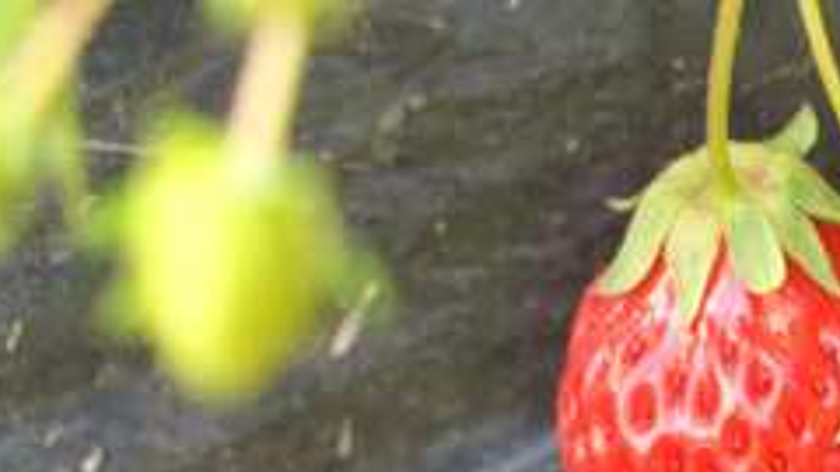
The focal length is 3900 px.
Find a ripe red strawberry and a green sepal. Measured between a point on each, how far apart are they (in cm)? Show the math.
Ripe red strawberry: pixel (747, 424), depth ≈ 34.9 cm
Green sepal: pixel (733, 222), depth ≈ 34.5 cm
Gap in the image plane ≈ 1.8 cm
Depth gap = 34.9 − 34.5 = 0.4 cm
Total distance = √(gap in the image plane² + depth gap²) = √(1.8² + 0.4²) = 1.8 cm
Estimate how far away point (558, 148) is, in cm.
39.1
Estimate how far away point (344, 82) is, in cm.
38.7
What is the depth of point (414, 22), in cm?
38.4
